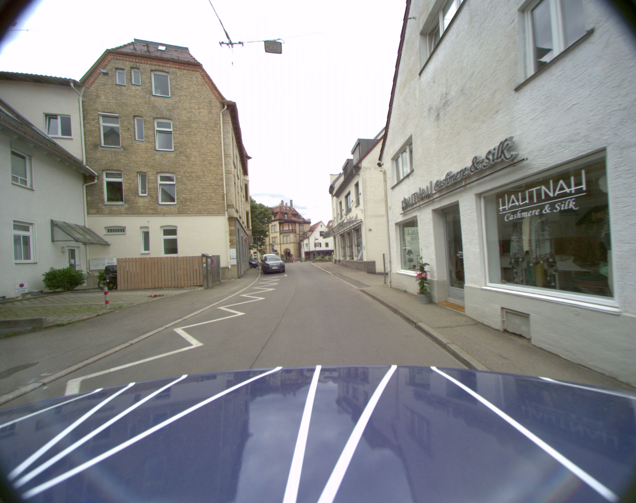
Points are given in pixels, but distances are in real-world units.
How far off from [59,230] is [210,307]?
9.68m

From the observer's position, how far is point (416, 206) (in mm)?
5915

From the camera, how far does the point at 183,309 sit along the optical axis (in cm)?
729

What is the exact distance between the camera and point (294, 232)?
58272 millimetres

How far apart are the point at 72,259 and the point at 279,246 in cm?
4777

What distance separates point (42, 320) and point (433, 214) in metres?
10.6

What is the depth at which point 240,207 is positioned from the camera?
19.8 metres

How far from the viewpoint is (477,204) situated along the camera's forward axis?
3.92m

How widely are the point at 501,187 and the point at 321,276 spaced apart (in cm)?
1313

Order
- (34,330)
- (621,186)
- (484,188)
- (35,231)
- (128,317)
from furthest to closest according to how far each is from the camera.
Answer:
(35,231), (128,317), (34,330), (484,188), (621,186)

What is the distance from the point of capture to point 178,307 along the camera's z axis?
7.47 meters

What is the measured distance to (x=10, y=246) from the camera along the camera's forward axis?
878 cm

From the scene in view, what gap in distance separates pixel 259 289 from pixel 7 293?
9.39 m

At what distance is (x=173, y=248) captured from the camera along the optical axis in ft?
52.0

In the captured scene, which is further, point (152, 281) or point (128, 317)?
point (152, 281)

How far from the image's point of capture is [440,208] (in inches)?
193

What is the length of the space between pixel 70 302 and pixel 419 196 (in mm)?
12882

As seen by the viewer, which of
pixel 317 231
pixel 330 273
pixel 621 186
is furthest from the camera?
pixel 317 231

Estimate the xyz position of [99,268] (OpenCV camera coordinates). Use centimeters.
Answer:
(-1266, 85, 1285)

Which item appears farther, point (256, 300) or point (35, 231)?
point (35, 231)

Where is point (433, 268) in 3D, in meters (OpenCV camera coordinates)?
(2.76, 0.35, 5.39)

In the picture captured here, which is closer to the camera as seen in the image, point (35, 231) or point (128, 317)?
point (128, 317)

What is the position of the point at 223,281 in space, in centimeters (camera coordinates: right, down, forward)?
(-618, 180, 1441)
